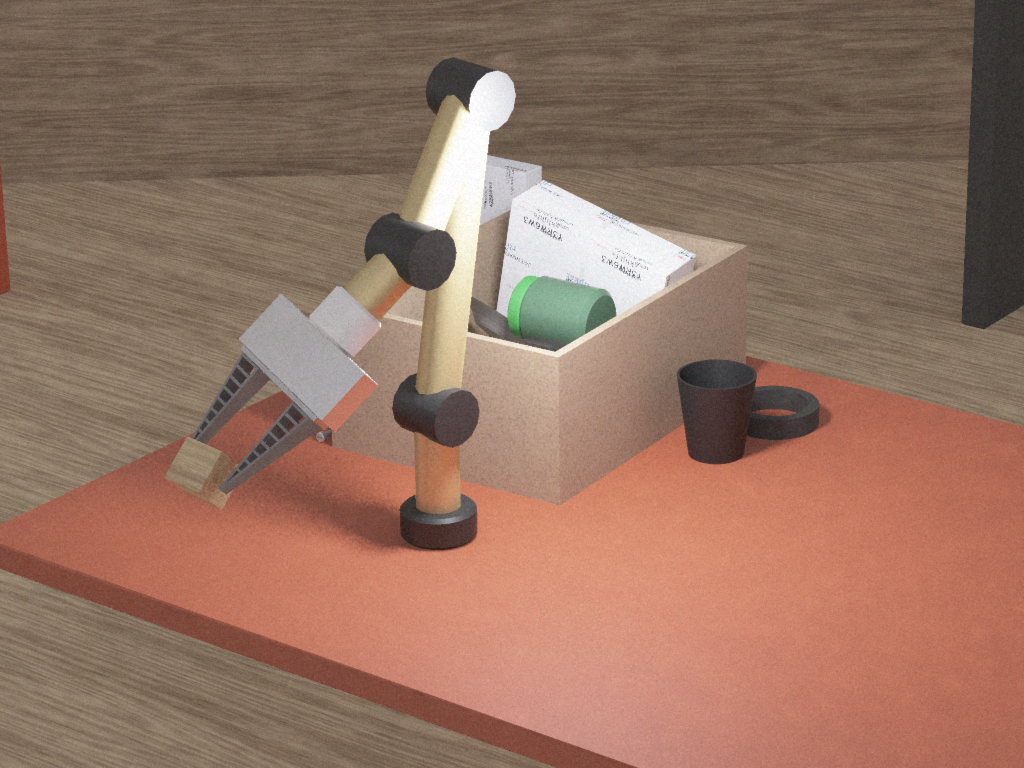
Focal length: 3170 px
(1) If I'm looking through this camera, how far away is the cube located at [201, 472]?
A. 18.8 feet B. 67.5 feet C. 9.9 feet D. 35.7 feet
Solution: C. 9.9 feet
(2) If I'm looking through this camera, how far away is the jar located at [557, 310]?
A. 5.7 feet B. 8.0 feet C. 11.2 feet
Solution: C. 11.2 feet
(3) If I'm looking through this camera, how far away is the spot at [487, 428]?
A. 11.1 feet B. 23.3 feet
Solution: A. 11.1 feet
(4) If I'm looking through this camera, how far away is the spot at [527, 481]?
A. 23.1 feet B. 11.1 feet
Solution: B. 11.1 feet
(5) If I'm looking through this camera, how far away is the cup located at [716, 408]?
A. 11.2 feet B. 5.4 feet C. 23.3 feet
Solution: A. 11.2 feet
